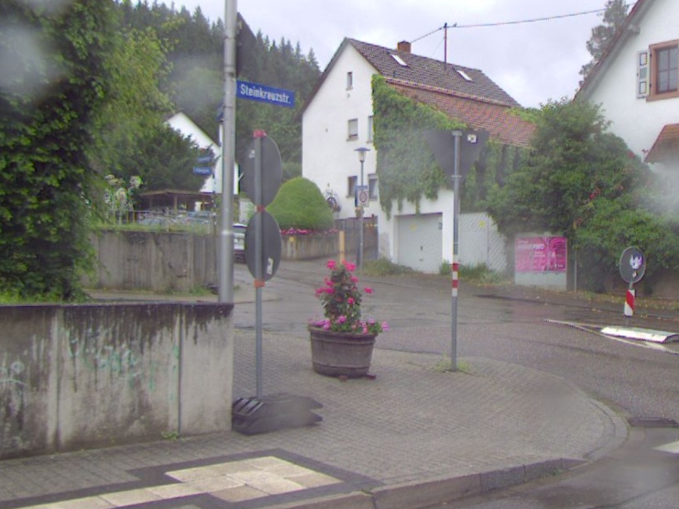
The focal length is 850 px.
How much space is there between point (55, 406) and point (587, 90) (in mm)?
24089

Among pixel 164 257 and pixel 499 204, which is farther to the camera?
pixel 499 204

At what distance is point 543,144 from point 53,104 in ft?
65.8

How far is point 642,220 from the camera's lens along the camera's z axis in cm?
2319

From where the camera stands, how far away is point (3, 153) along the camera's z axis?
8.06 m

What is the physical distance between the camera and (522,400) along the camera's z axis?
903 cm

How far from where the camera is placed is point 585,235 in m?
24.2

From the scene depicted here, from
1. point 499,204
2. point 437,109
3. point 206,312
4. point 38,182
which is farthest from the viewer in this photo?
point 437,109

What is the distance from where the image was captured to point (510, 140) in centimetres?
3030

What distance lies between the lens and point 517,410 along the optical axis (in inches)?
340

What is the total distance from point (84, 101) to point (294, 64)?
7.04ft

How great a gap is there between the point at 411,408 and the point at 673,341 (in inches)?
319

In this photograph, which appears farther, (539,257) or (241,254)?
(539,257)

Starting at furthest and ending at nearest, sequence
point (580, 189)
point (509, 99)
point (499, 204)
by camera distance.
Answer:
point (509, 99), point (499, 204), point (580, 189)

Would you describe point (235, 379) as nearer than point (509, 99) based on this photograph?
Yes

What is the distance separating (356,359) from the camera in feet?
32.4

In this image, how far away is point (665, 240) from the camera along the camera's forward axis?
2260cm

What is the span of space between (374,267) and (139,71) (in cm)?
1100

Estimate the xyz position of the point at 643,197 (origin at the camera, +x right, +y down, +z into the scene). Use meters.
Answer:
(8.76, -1.55, 24.15)

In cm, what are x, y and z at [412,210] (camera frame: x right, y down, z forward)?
(277, -154, 3168)

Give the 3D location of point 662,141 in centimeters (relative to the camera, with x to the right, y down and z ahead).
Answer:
(937, -314, 2429)

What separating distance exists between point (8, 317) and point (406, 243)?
86.3 feet

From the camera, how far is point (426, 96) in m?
32.7
